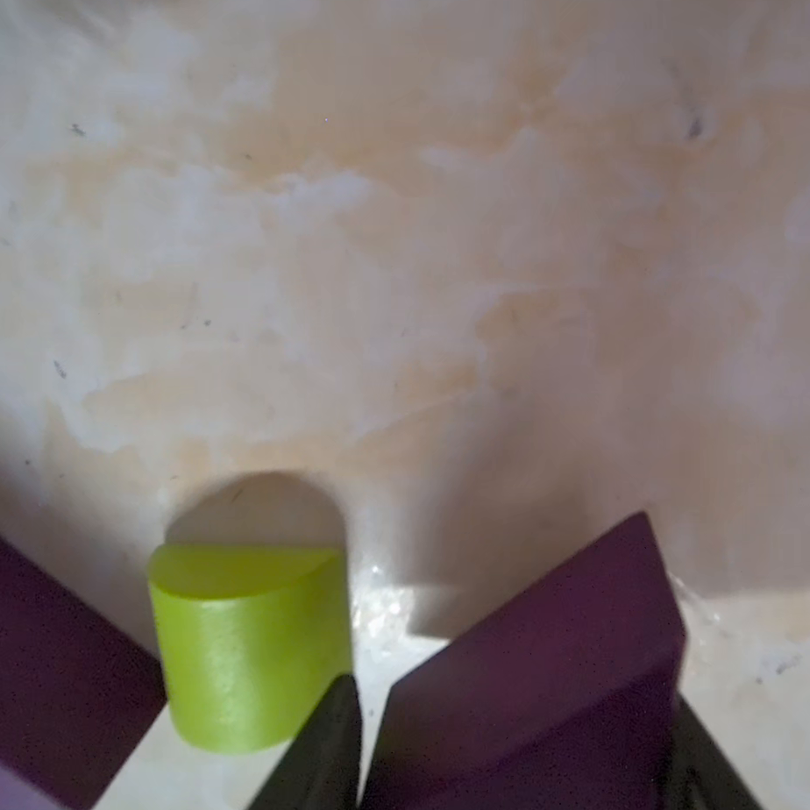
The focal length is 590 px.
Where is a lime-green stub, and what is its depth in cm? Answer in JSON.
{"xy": [250, 607], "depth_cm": 9.9}
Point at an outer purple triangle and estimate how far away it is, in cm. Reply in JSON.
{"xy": [530, 721], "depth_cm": 8.2}
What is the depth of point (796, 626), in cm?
11.4
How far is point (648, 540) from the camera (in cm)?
10.0
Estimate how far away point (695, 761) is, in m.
0.076
